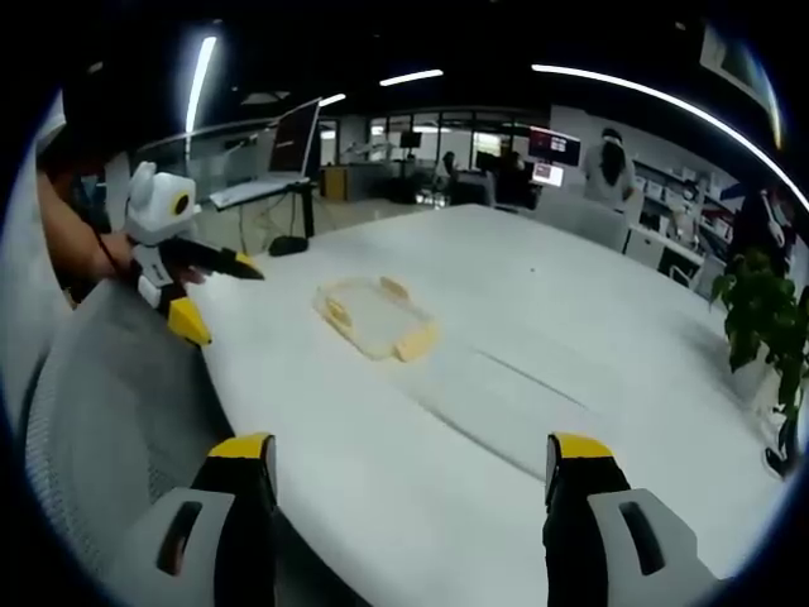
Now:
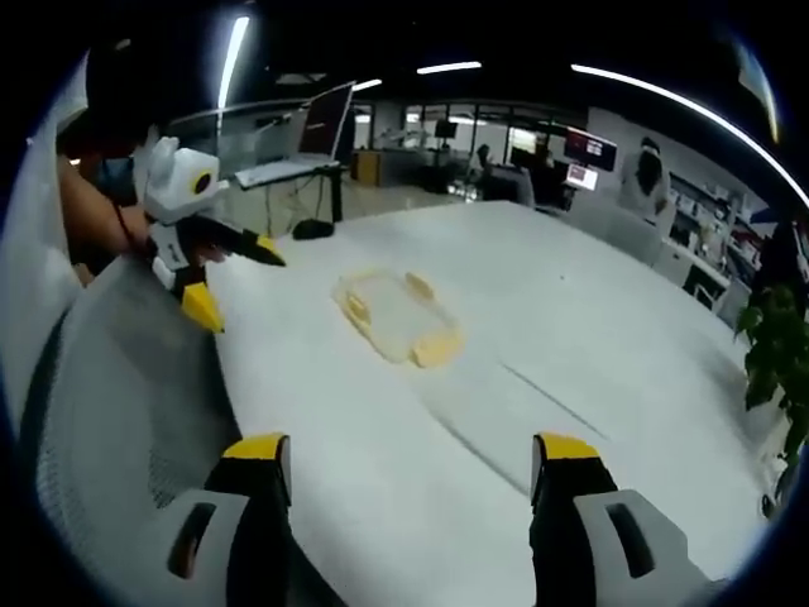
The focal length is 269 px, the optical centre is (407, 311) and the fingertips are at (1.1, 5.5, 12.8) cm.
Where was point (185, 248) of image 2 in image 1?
[168, 267]
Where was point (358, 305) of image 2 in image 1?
[338, 309]
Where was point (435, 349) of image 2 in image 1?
[414, 344]
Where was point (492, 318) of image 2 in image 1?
[467, 312]
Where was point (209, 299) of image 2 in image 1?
[194, 312]
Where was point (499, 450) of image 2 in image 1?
[487, 429]
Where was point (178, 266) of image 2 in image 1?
[163, 283]
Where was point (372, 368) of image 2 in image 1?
[354, 367]
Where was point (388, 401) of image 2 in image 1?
[374, 394]
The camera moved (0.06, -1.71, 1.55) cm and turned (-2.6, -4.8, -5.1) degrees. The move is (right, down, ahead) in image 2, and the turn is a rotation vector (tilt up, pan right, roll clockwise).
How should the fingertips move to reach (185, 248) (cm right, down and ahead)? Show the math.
In image 1: (168, 267)
Lens distortion: too large to triangulate
Depth ≈ 18.7 cm
Right of the camera ≈ -21.4 cm
Down from the camera ≈ -6.0 cm
From the fingertips = (right, down, depth) - fingertips = (-21.4, -6.0, 18.7) - (1.1, 5.5, 12.8) = (-22.5, -11.5, 5.9) cm
Would the fingertips close on that exact spot? no
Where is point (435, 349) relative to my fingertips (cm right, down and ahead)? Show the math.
In image 1: (414, 344)
Lens distortion: small
Without the rotation = (414, 344) rotated by (2.6, 4.8, 5.1) degrees = (434, 333)
Shift in y = 333 - 349 = -16 px
Pixels from centre = 333 - 311 = 22 px
Depth = (focal length × move down - pixels from centre × move ahead) / shift = (269 × (-1.71) - 22 × 1.55) / (-16) = (-459.99 - 34.1) / (-16) = -494.09 / (-16) = 30.9 cm
Right of the camera ≈ 3.3 cm
Down from the camera ≈ 4.5 cm
From the fingertips = (right, down, depth) - fingertips = (3.3, 4.5, 30.9) - (1.1, 5.5, 12.8) = (2.2, -1.0, 18.1) cm
Would the fingertips close on that exact spot? no
